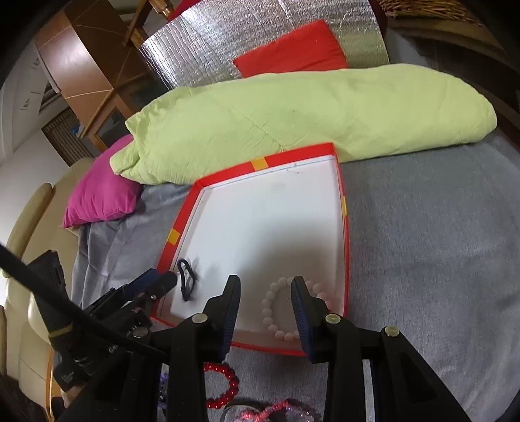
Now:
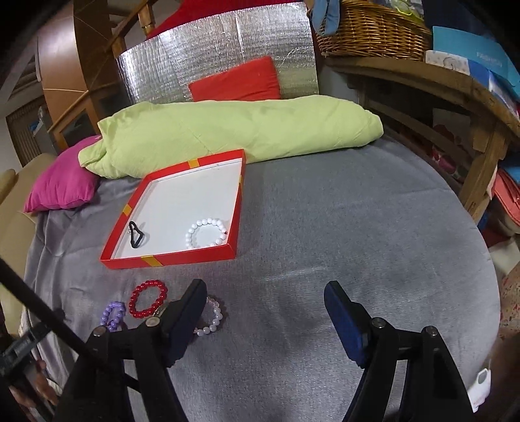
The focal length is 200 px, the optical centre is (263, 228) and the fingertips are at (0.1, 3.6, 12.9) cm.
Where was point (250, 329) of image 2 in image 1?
out of view
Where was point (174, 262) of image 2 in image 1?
[248, 346]
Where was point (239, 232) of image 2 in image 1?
[349, 303]
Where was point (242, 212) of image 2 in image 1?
[351, 266]
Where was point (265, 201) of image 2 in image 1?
[383, 243]
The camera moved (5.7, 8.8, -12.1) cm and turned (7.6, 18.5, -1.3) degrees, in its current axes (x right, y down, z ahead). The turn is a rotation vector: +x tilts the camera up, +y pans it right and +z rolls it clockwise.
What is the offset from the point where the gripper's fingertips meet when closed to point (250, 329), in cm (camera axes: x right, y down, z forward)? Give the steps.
In image 1: out of view, so can't triangulate
Depth by eye ~ 19.1 cm
Right of the camera ~ -1.3 cm
Down from the camera ~ 10.6 cm
Offset = (right, down, depth) - fingertips = (-1.3, 10.6, 19.1) - (0.1, 3.6, 12.9) = (-1.4, 7.0, 6.2) cm
If I closed now, would that point be between the fingertips? no
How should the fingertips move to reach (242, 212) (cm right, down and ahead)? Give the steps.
In image 1: (351, 266)
Lens distortion: small
Without the rotation = (351, 266) rotated by (-7.6, -18.5, 1.3) degrees = (282, 291)
Disparity in y = 291 - 212 = 79 px
Pixels from centre = 291 - 228 = 63 px
Depth = (focal length * move down - pixels from centre * move ahead) / disparity = (200 * 8.8 - 63 * (-12.1)) / 79 = (1760 - (-762.3)) / 79 = 2522.3 / 79 = 31.9 cm
Right of the camera = (x - centre x) * depth / focal length = (242 - 263) * 31.9 / 200 = -3.3 cm
Down from the camera = (y - centre y) * depth / focal length = (212 - 228) * 31.9 / 200 = -2.6 cm
Offset = (right, down, depth) - fingertips = (-3.3, -2.6, 31.9) - (0.1, 3.6, 12.9) = (-3.4, -6.2, 19.0) cm
If I closed now, would that point be between the fingertips? no
